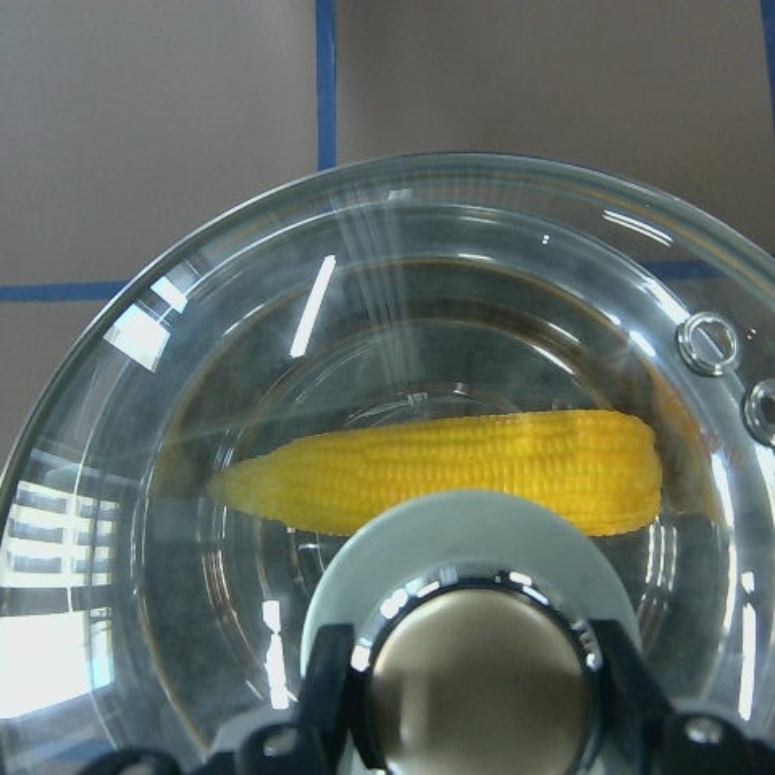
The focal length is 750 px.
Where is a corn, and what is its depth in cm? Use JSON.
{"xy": [586, 464], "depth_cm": 27.0}
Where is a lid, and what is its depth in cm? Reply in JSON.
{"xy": [385, 291], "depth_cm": 23.8}
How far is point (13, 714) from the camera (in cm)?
19.4
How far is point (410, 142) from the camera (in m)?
0.40
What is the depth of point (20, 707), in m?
0.20
